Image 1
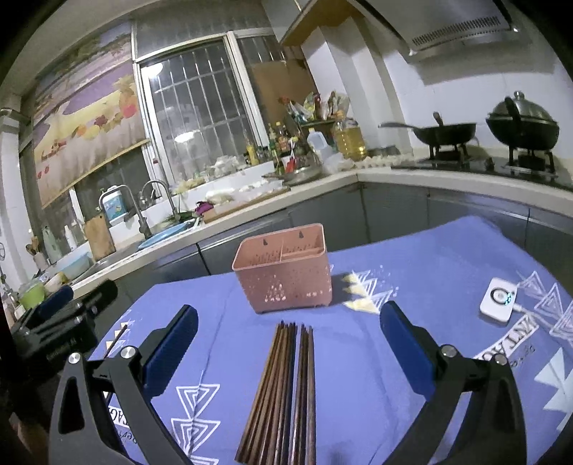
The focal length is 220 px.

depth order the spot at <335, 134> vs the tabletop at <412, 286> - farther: the spot at <335, 134>
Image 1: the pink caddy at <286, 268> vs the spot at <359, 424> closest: the spot at <359, 424>
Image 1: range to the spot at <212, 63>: 1178 mm
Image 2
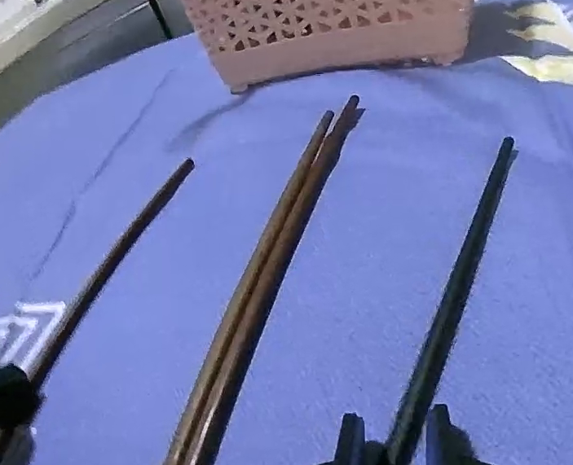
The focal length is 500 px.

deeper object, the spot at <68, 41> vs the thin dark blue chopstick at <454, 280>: the spot at <68, 41>
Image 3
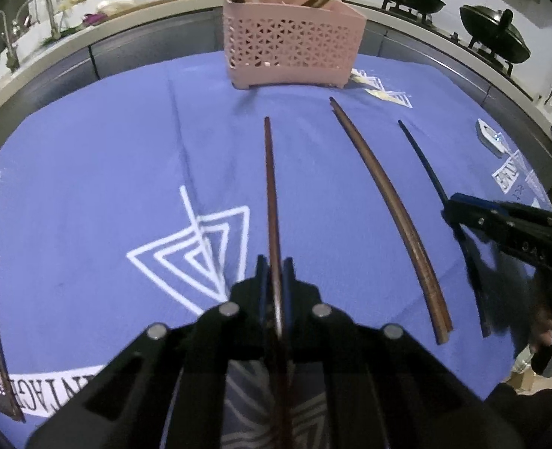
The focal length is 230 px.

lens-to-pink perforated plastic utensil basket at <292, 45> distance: 195 mm
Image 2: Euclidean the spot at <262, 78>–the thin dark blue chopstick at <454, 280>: 198 mm
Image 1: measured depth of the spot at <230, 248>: 825 mm
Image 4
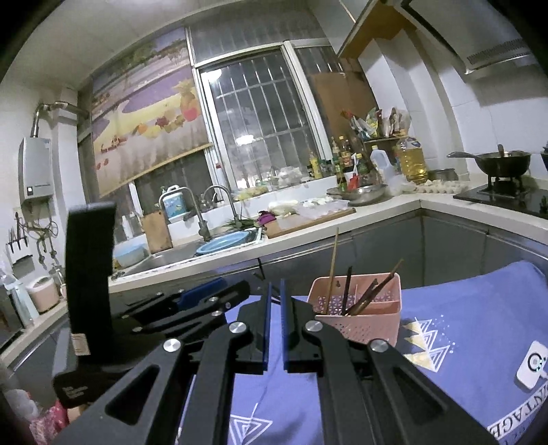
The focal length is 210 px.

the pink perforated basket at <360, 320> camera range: 287 mm
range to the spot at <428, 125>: 898 mm
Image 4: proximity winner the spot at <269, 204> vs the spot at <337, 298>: the spot at <337, 298>
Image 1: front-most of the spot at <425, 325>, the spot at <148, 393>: the spot at <148, 393>
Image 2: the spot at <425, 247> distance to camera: 161 mm
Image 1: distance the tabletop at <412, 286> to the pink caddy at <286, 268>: 227 mm
